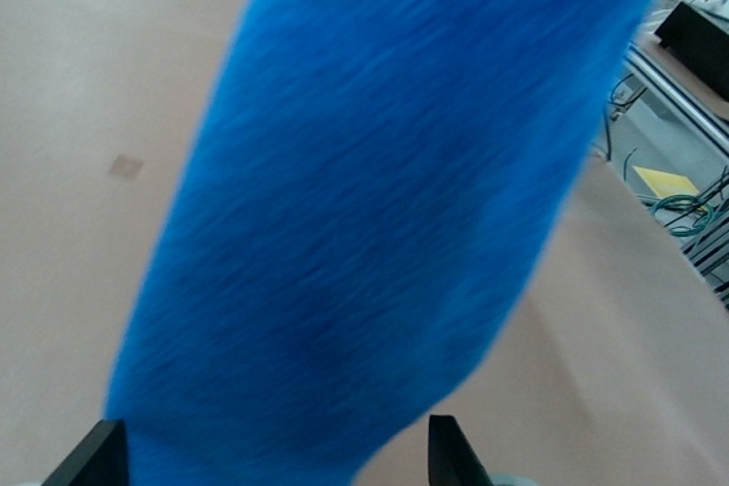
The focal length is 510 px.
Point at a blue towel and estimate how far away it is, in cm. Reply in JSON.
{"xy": [423, 63], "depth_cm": 10.7}
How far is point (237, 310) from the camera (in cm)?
13.4
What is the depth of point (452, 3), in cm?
10.2
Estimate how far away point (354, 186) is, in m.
0.118
